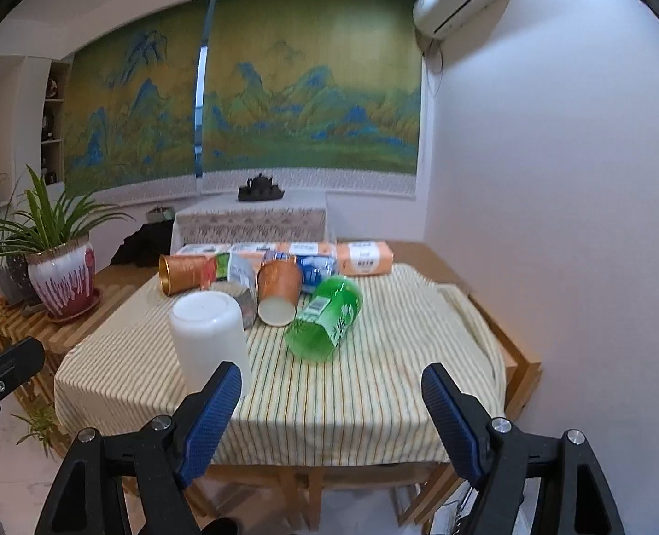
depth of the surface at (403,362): 31.4 centimeters.
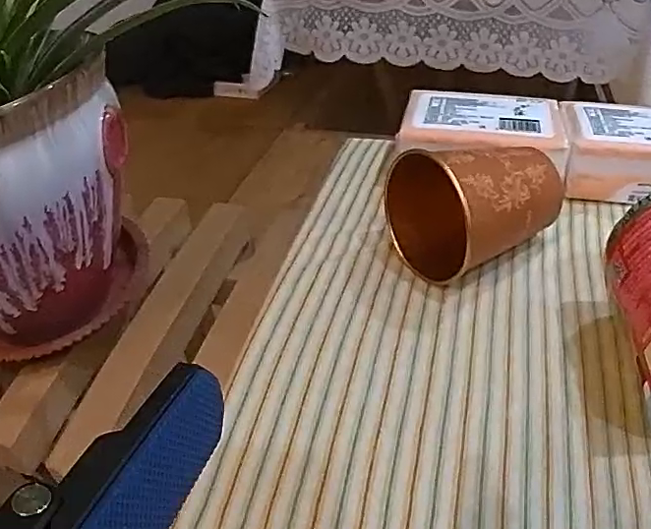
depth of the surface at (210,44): 129.9 centimeters.
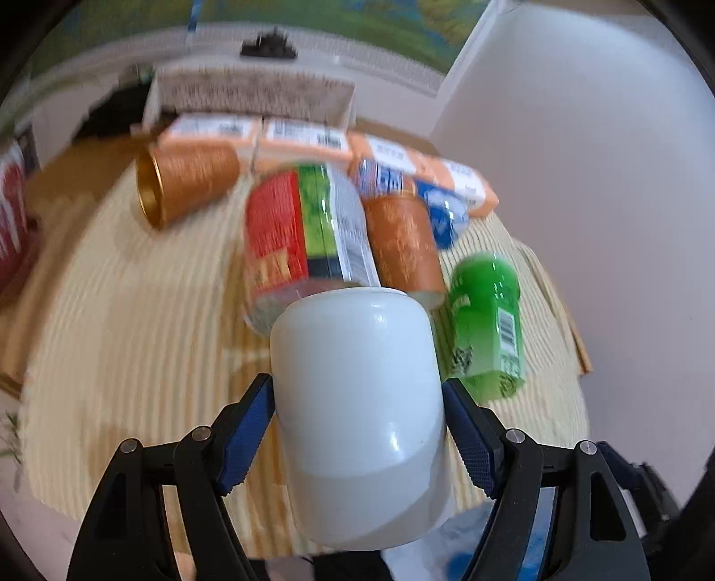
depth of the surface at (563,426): 22.3 centimeters.
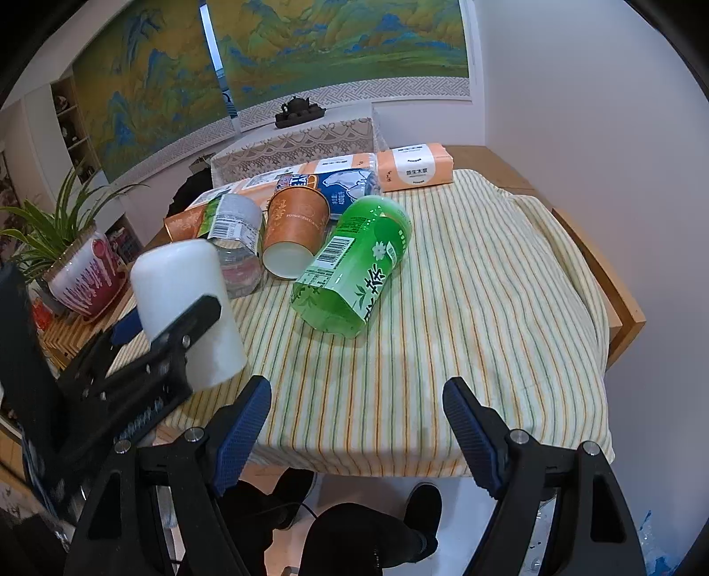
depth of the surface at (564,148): 65.6 centimeters.
